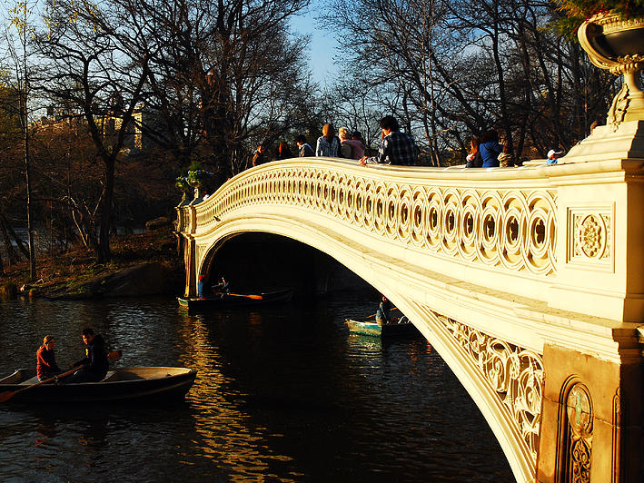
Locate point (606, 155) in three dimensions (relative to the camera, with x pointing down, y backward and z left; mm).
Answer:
(-428, -3524, -1417)

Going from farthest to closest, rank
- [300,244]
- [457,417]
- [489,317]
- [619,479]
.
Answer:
1. [300,244]
2. [457,417]
3. [489,317]
4. [619,479]

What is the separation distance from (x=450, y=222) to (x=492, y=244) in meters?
1.13

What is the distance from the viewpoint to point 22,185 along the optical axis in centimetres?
2835

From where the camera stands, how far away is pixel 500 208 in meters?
4.87

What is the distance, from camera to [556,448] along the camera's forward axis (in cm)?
390

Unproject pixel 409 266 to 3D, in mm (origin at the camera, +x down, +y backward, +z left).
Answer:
(241, -6807, -841)

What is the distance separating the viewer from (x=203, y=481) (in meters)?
8.84

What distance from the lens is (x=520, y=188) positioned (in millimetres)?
4552

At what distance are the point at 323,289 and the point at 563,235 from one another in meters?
22.2

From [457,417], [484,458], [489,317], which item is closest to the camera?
[489,317]

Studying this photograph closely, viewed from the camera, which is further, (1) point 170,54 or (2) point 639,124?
(1) point 170,54

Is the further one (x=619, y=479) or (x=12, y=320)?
(x=12, y=320)

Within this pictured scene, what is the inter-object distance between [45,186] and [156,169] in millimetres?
4767

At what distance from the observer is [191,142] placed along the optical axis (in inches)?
1072

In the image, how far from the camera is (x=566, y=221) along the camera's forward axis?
3888 millimetres

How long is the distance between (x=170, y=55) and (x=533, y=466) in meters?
26.2

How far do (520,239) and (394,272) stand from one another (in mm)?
2556

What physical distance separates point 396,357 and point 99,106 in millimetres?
16682

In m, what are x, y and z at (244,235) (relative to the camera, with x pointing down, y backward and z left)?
(-0.20, -23.86, 2.62)

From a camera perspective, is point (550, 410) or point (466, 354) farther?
point (466, 354)

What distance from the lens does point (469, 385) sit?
5.32 metres

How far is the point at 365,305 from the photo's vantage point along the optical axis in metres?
23.3
